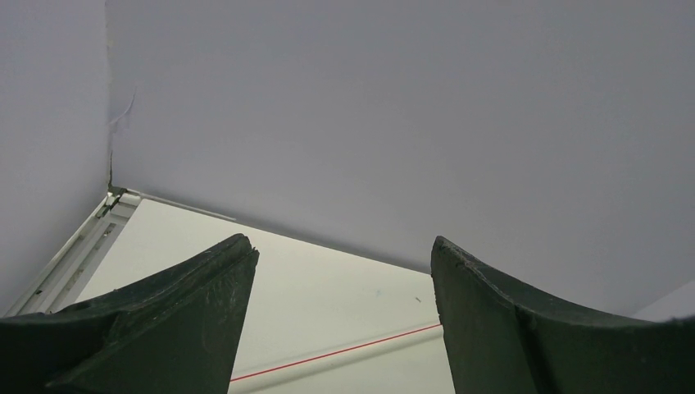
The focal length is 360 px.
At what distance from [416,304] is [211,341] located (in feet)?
1.889

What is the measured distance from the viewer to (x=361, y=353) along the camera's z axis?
52.7 centimetres

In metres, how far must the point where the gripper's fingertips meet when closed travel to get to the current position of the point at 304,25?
0.376

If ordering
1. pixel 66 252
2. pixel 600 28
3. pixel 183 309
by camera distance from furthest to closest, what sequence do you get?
pixel 66 252 > pixel 600 28 > pixel 183 309

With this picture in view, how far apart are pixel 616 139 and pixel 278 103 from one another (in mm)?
504

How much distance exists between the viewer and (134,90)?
0.503m

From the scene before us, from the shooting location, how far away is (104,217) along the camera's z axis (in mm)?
572

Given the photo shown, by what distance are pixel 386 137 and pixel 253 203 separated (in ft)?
0.866

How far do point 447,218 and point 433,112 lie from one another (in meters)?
0.211

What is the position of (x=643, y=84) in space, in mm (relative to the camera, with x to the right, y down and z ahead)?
(391, -157, 472)

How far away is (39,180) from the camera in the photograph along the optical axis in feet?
1.366

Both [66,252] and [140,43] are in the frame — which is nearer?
[140,43]

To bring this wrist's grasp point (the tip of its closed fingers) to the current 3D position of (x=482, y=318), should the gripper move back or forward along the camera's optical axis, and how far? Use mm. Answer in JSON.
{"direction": "back", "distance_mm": 64}

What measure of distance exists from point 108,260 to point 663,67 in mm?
798

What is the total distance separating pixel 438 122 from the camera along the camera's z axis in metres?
0.517

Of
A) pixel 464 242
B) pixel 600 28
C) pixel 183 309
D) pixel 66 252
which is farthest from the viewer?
pixel 464 242

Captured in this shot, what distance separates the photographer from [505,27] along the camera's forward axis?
0.432m

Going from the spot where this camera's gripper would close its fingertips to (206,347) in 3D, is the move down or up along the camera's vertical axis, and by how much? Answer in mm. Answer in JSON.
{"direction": "down", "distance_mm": 26}

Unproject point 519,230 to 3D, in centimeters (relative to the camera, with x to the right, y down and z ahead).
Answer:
(30.6, 5.3, 65.1)

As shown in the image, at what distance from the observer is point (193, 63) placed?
0.475 metres

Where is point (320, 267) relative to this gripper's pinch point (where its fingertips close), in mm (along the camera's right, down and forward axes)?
(-52, 98, 471)

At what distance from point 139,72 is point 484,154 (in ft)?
1.682

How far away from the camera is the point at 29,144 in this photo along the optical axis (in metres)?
0.380

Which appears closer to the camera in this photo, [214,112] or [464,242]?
[214,112]

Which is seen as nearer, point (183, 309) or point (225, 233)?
point (183, 309)

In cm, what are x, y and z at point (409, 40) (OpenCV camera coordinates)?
(7.2, -20.2, 44.6)

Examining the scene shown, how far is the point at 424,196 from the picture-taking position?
60.6 centimetres
